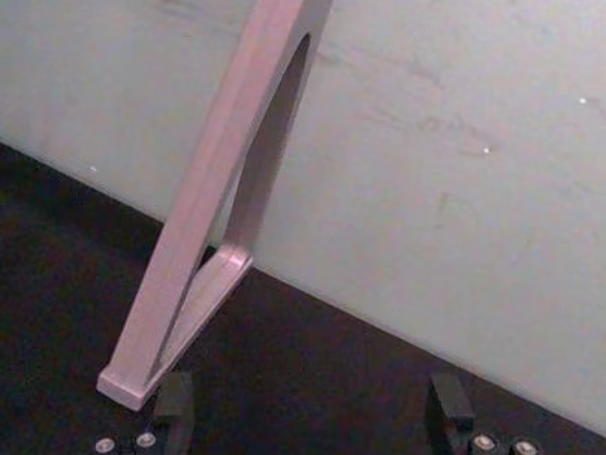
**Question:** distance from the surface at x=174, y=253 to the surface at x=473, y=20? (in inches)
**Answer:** around 9.1 in

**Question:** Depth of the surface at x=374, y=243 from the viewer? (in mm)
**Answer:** around 429 mm

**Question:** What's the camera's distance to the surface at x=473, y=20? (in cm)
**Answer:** around 35.9 cm

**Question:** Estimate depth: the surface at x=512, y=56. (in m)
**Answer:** around 0.362 m

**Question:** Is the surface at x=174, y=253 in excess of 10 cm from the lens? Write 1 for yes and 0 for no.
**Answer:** 1

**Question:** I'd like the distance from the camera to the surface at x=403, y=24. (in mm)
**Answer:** around 369 mm

